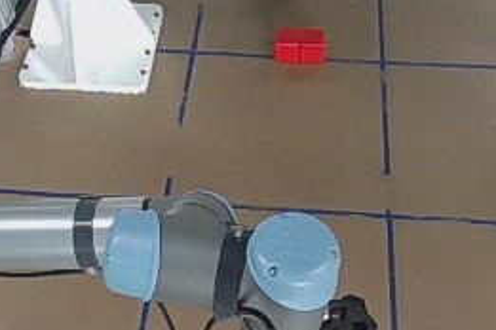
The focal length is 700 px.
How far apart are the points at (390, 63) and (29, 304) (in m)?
0.86
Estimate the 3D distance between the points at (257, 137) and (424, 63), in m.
0.41
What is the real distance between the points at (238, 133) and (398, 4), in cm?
52.6
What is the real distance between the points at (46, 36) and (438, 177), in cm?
85.0
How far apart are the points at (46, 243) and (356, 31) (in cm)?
101.8
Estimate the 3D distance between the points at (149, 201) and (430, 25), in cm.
103.6
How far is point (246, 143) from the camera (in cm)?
134.1
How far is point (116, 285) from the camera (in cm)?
58.8
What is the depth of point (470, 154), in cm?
132.0
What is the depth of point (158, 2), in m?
1.56
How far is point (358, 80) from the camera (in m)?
1.44
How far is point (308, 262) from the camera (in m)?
0.55
